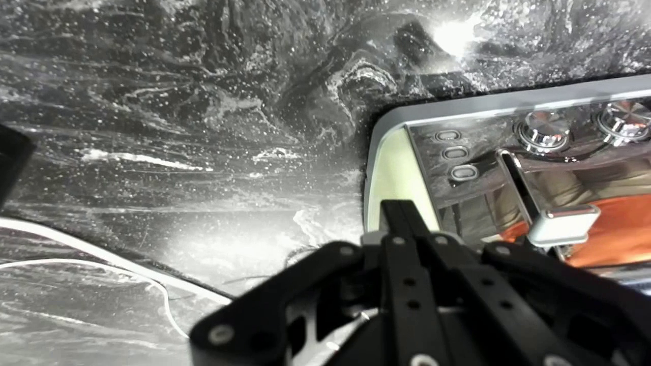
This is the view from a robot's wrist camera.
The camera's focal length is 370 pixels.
Quick one: the lever at pixel (x=563, y=225) or the point at (x=275, y=201), which is farther out from the camera? Answer: point at (x=275, y=201)
Let me check the distance from the point at (x=275, y=201) to the lever at pixel (x=563, y=225). [centimetres] Leave out the unit. Answer: 23.9
What's the distance from my viewpoint to the point at (x=40, y=61)? [centimetres] Leave out the unit. Answer: 23.5
closest to cam between the point at (x=595, y=275) and the knobs at pixel (x=543, y=130)? Answer: point at (x=595, y=275)
I'm trying to tell which is farther from the camera, the point at (x=123, y=109) or the point at (x=24, y=270). Answer: point at (x=24, y=270)
Please compute the straight-line distance between the point at (x=24, y=270) and the knobs at pixel (x=543, y=130). [centimetres] Leave out the unit. Answer: 52.3
I'd like the distance from the camera to the point at (x=224, y=64). [centimetres] Leave out the unit. Answer: 25.0
